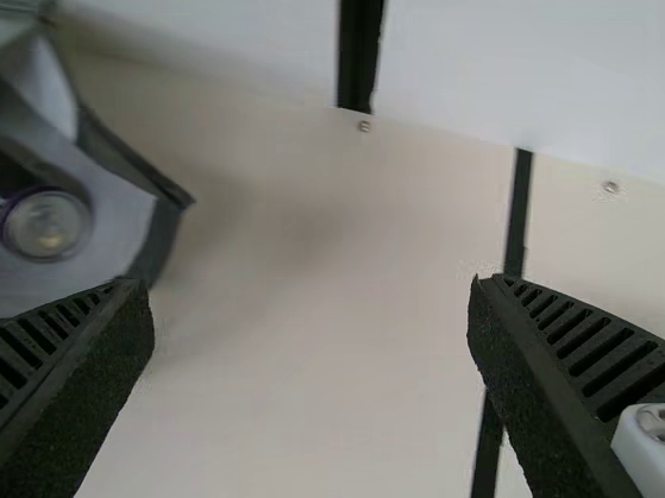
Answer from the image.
Range to pixel (450,41)? Answer in a sentence.
The camera sees pixel (450,41) at a depth of 39.7 centimetres.

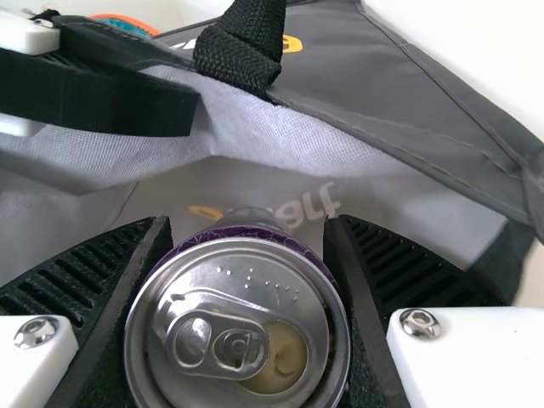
Range to pixel (110,303)? Answer in a sentence.
The camera sees pixel (110,303) at a depth of 7.7 centimetres.

